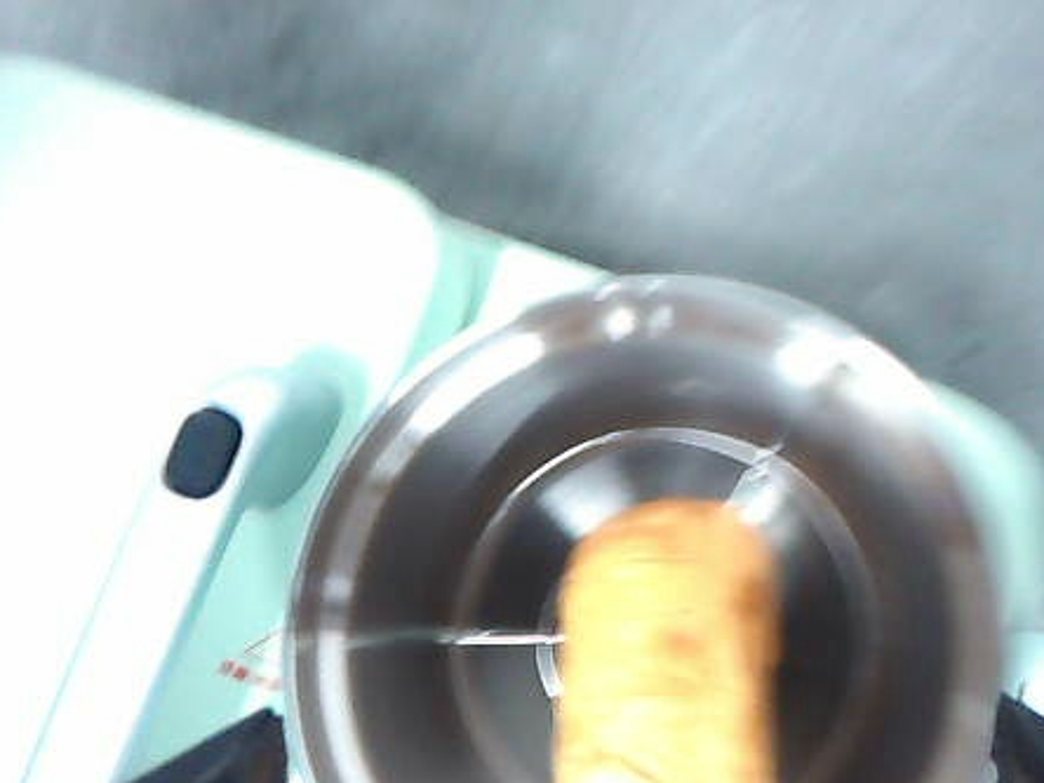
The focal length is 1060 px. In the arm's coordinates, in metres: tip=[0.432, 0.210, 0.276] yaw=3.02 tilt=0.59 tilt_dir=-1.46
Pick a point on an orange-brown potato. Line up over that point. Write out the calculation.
Orange-brown potato: pixel (666, 697)
Spot straight below the gripper: (708, 723)
Offset right in the image ≈ -0.009 m
Offset up in the image ≈ 0.006 m
Image right, in the arm's axes = (cos(yaw), sin(yaw)) = (cos(3.02), sin(3.02)) = (-0.993, 0.121)
Image up, in the arm's axes = (-sin(yaw), cos(yaw)) = (-0.121, -0.993)
Move = offset right × image right + offset up × image up = -0.009 × (-0.993, 0.121) + 0.006 × (-0.121, -0.993) = (0.008, -0.007) m
Goal = tip + move = (0.432, 0.210) + (0.008, -0.007) = (0.440, 0.203) m
Length of the move = √(0.008² + (-0.007)²) = 0.011 m
Lined up before the move (within 0.02 m)? 0.011 < 0.02, so yes
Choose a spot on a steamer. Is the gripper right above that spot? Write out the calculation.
Steamer: pixel (645, 633)
Spot straight below the gripper: (708, 723)
Offset right in the image ≈ -0.013 m
Offset up in the image ≈ 0.019 m
Image right, in the arm's axes = (cos(yaw), sin(yaw)) = (cos(3.02), sin(3.02)) = (-0.993, 0.121)
Image up, in the arm's axes = (-sin(yaw), cos(yaw)) = (-0.121, -0.993)
Move = offset right × image right + offset up × image up = -0.013 × (-0.993, 0.121) + 0.019 × (-0.121, -0.993) = (0.011, -0.020) m
Goal = tip + move = (0.432, 0.210) + (0.011, -0.020) = (0.443, 0.190) m
Length of the move = √(0.011² + (-0.020)²) = 0.023 m
Lined up (within 0.02 m)? 0.023 ≥ 0.02, so no
